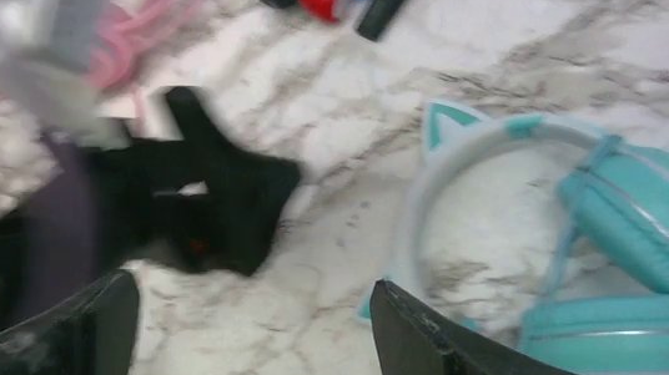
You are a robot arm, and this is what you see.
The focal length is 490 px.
Operator: Sideways move to line up with the teal headphones, please. Report lengths in mm. Just the number. Positive means right.
Robot: 181
Operator: Estimate the left/right move needed to align the gripper with the ear cup at <620, 207>. Report lengths in mm. Just the number. Use signs: + is right.
Robot: 194
Operator: i need the depth for the teal headphones
Report lengths in mm. Just the number.
Robot: 250
Operator: Looking down the gripper's axis, how far ahead of the tips is the ear cup at <620, 207>, in mm? Just the number.
Robot: 96
